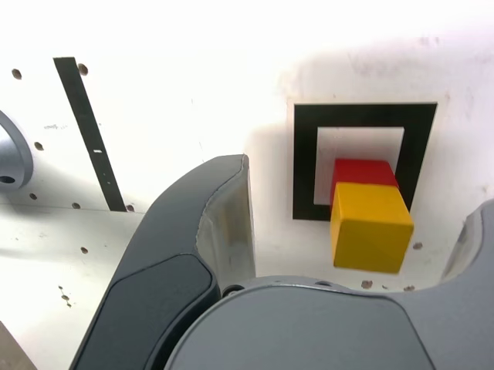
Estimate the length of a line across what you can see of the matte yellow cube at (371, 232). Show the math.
Actual size ≈ 5.5 cm
Edge pixels: (368, 270), (375, 185)
Size in pixels = √((375 − 368)² + (270 − 185)²) = 85 px
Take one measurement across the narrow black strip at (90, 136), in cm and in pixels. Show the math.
Actual size ≈ 14.8 cm
Edge pixels: (63, 58), (116, 211)
Size in pixels = √((116 − 63)² + (211 − 58)²) = 162 px
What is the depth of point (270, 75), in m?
0.216
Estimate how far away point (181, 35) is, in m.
0.213
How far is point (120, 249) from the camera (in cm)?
34.2
